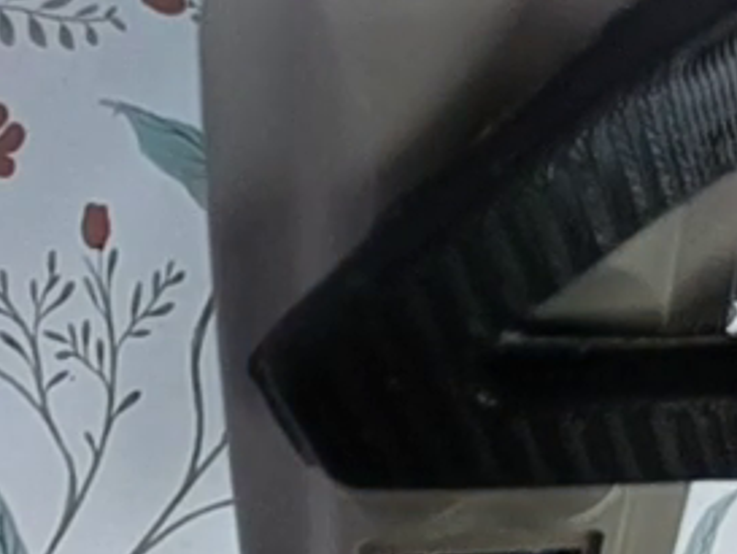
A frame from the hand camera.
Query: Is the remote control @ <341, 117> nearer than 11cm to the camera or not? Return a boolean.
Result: True
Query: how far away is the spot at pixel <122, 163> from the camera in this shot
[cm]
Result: 18.7cm.
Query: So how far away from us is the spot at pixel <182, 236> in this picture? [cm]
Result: 19.1cm.
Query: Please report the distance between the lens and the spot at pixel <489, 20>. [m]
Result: 0.065m.
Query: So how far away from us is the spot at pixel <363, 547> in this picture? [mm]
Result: 85mm.
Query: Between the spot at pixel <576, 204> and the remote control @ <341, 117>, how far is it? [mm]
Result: 19mm.
